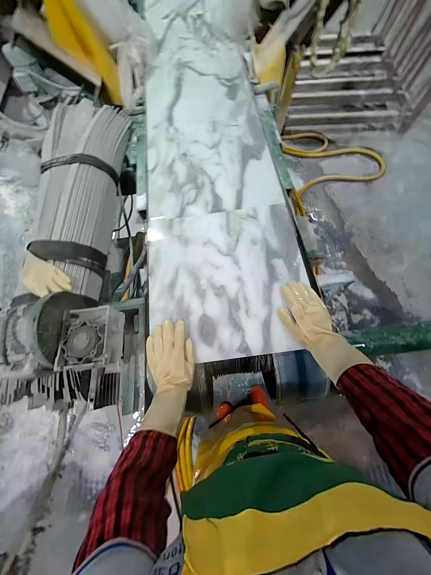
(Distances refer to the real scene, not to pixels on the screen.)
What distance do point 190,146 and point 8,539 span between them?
1.959 m

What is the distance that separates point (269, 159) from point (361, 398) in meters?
0.754

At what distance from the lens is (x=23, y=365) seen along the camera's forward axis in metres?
0.479

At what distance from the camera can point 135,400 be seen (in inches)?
20.94

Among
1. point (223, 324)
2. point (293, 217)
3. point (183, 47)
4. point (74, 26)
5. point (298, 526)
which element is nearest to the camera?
point (298, 526)

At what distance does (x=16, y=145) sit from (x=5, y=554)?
284.1 centimetres

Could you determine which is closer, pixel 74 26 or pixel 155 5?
pixel 74 26

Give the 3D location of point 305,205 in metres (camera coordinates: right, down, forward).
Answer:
(0.727, -0.664, 1.669)

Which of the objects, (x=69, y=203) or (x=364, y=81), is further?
(x=364, y=81)

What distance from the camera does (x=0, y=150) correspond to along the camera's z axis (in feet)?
6.113

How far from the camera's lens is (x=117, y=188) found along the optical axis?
936 mm

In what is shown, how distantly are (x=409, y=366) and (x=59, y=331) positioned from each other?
1689 millimetres

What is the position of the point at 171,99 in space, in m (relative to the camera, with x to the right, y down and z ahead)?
(-0.186, -0.795, 0.874)

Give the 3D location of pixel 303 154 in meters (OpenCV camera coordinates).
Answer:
(0.748, -1.132, 1.753)

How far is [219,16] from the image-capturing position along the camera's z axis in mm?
1001

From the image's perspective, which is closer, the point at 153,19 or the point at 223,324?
the point at 223,324

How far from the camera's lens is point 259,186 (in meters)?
0.701

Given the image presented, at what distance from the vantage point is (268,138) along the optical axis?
76.8 cm

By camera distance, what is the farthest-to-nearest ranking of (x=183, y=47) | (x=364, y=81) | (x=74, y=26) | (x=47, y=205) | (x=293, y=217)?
(x=364, y=81) > (x=183, y=47) > (x=74, y=26) > (x=47, y=205) > (x=293, y=217)

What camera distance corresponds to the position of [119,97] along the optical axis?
103.2 cm

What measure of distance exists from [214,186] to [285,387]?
0.656 meters

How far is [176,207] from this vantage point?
0.690 metres

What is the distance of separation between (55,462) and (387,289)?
85.15 inches
